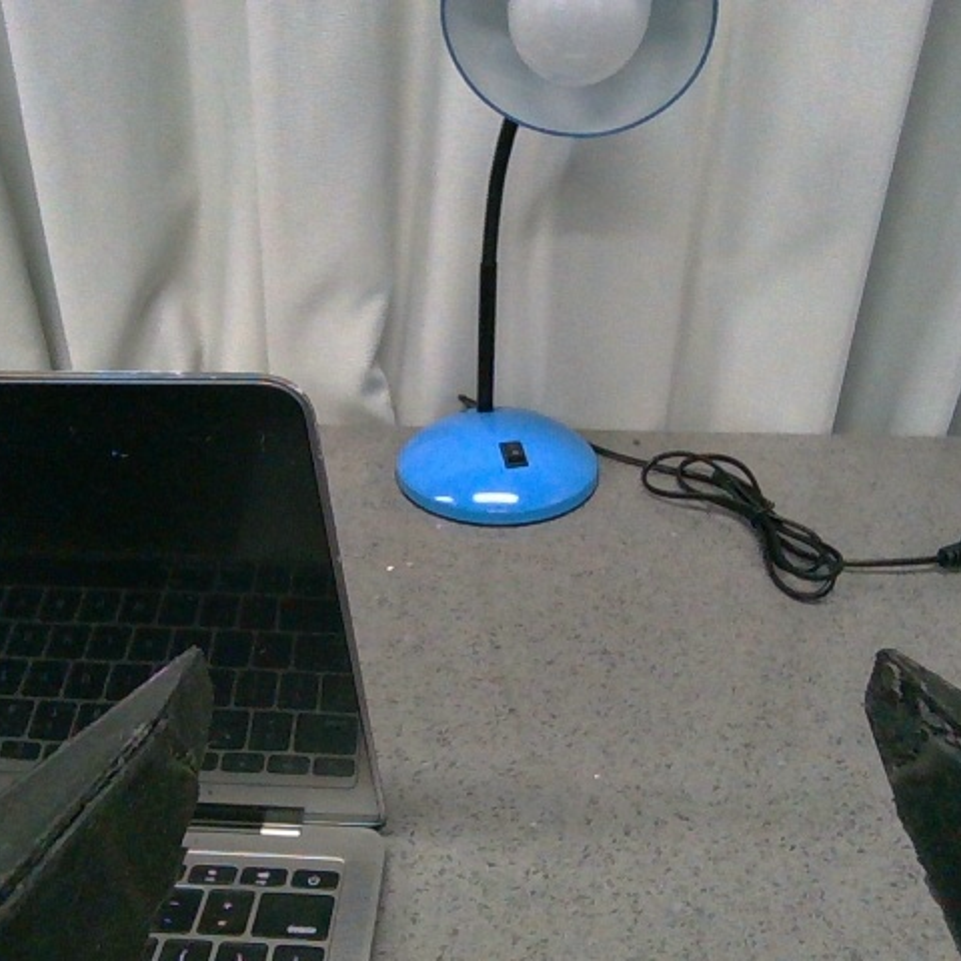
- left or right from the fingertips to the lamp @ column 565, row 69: Right
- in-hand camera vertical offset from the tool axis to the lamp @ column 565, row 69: Up 0.06 m
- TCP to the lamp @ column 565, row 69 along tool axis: 0.32 m
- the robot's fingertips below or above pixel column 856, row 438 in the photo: Below
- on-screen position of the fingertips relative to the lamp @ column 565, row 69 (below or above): Below
